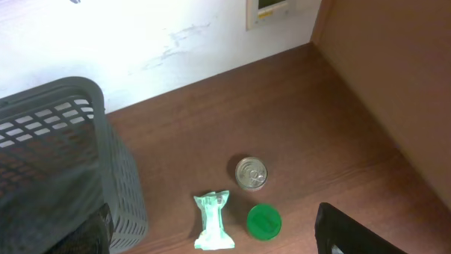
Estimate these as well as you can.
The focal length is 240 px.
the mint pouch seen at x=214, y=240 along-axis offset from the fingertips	0.28m
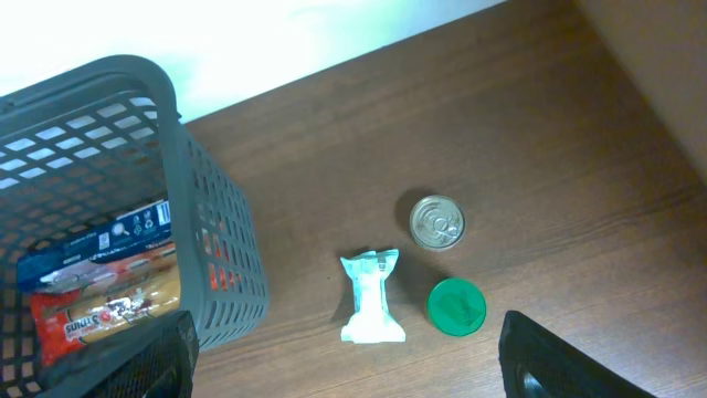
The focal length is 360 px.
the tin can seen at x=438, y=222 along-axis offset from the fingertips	0.36m
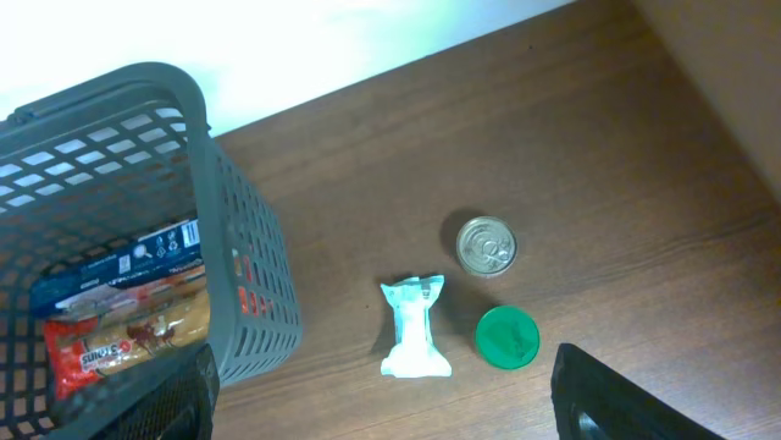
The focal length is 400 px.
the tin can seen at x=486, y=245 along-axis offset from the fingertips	0.37m
